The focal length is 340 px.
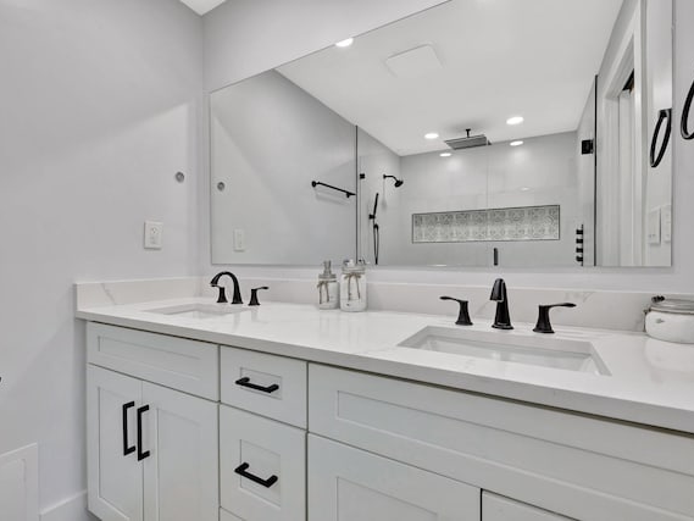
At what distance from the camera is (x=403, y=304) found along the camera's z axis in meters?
1.24

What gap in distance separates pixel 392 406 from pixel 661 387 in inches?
16.6

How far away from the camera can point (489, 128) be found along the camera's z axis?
43.4 inches

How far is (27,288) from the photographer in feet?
3.81

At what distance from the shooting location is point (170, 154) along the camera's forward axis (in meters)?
1.63

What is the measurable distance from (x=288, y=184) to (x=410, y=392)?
1202 mm

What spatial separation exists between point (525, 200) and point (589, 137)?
0.24 m

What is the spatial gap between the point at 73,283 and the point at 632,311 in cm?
183

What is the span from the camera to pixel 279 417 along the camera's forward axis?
795 millimetres

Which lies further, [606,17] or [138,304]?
[138,304]

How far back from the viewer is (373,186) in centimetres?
134

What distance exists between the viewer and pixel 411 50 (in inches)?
47.6

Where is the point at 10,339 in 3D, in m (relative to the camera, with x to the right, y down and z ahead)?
(-1.12, 0.26, 1.13)

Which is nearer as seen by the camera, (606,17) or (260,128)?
(606,17)

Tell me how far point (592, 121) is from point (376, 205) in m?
0.72

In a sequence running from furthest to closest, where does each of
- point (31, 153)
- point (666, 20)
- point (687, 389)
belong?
point (31, 153), point (666, 20), point (687, 389)

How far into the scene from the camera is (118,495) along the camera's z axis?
1162 mm

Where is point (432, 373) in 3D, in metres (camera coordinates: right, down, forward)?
(0.15, 0.20, 0.60)

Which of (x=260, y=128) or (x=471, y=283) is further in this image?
(x=260, y=128)

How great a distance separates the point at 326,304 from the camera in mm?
1308

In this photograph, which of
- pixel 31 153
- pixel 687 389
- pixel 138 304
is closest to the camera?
pixel 687 389

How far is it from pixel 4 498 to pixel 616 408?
5.58ft

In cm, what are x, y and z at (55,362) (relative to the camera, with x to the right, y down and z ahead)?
(-106, 37, 124)
